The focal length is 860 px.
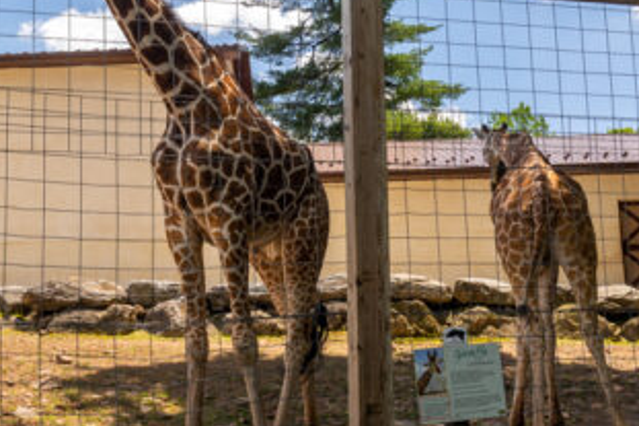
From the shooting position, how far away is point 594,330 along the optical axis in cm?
711

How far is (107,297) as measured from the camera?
13.7 m

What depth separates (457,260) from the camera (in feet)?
58.6

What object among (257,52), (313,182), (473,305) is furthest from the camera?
(257,52)

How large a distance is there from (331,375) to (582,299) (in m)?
4.43

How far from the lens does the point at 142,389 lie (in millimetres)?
10214

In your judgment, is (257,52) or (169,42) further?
(257,52)

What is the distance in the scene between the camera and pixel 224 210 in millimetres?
5493

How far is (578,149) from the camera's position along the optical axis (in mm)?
19567

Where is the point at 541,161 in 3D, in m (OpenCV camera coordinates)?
(2.00, -0.47, 8.04)

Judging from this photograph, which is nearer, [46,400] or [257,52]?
[46,400]

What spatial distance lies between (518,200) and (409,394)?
140 inches

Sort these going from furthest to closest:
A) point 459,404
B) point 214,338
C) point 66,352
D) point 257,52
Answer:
1. point 257,52
2. point 214,338
3. point 66,352
4. point 459,404

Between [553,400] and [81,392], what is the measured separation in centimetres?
520

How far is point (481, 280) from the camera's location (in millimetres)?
16108

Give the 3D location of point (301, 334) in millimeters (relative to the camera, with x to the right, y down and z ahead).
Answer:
(-138, 848, 6170)

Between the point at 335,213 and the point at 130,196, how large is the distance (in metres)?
3.91

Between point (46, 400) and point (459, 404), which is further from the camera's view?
point (46, 400)

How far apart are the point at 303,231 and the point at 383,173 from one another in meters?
1.28

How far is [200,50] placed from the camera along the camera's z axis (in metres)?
5.96

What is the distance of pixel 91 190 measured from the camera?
630 inches

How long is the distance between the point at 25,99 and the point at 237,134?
11625 mm

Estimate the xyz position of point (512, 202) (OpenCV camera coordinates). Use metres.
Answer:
(1.65, -0.10, 7.64)
